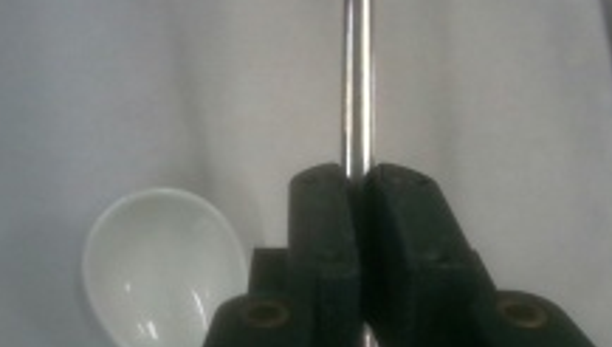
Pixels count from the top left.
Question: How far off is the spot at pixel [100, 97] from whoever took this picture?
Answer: 18.0 centimeters

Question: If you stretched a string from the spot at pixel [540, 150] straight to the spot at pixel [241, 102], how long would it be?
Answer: 10.0 centimeters

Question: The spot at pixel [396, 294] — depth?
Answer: 7.7 centimeters

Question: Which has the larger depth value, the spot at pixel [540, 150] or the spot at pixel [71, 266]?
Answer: the spot at pixel [540, 150]

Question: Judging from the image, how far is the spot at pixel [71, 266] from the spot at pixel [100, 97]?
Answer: 5.0 centimeters

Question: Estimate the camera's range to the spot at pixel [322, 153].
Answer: 19.1 centimeters

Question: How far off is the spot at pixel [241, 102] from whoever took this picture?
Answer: 18.7 centimeters

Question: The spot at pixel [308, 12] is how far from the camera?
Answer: 19.2 centimeters

